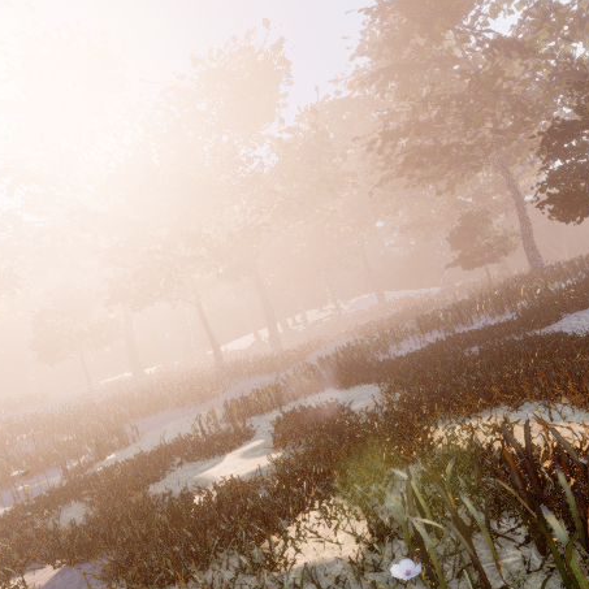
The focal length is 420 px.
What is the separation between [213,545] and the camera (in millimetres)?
6290

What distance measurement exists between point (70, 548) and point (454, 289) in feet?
180

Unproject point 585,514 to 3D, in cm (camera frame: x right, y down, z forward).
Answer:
(303, 233, 452)

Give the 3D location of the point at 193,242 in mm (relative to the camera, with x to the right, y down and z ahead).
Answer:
(-9202, -4527, 36892)

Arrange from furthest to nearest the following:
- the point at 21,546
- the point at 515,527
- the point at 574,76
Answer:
the point at 574,76 → the point at 21,546 → the point at 515,527

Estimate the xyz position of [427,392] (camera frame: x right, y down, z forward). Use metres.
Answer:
(3.34, 2.54, 10.88)

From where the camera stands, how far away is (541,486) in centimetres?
494

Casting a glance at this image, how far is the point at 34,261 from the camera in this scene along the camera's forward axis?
45.0m

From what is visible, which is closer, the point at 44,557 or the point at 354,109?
the point at 44,557

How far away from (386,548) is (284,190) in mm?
52062

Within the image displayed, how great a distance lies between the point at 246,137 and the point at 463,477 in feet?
169

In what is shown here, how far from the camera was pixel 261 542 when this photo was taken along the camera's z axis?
589cm

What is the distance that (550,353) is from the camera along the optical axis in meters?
11.5

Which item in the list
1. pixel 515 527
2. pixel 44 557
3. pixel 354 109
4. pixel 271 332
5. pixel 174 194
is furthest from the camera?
pixel 354 109

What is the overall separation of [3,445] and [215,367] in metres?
20.2

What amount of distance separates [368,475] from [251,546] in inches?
94.5

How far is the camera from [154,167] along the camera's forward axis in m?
45.9

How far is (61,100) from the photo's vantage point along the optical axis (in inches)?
1805

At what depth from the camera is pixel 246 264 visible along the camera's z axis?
46.3 meters

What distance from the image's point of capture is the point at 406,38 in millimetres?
33691

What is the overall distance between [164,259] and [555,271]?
31.6m

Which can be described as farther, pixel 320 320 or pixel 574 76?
pixel 320 320

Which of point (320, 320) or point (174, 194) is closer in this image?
point (174, 194)
